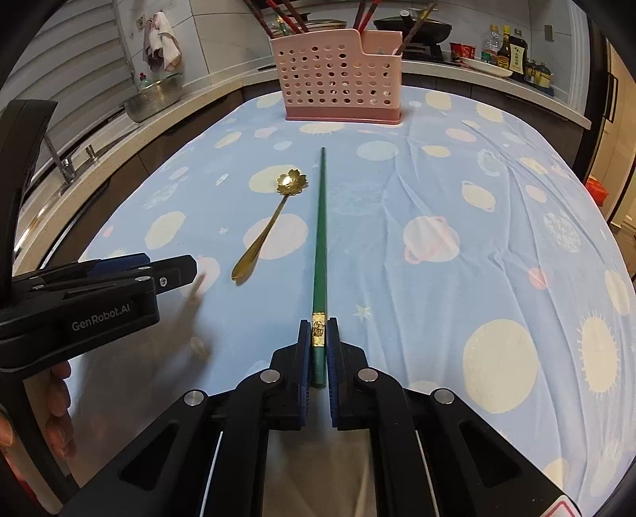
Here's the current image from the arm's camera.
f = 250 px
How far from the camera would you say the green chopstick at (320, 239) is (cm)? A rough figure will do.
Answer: Maybe 17 cm.
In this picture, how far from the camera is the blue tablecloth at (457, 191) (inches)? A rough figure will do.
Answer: The blue tablecloth at (457, 191) sits about 7 in away.
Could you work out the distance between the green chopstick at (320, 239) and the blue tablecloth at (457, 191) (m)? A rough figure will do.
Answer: Close to 0.13 m.
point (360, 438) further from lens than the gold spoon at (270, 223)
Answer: No
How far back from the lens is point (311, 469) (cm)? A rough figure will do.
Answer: 8 cm, roughly.
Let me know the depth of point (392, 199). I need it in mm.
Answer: Somewhere near 185 mm.
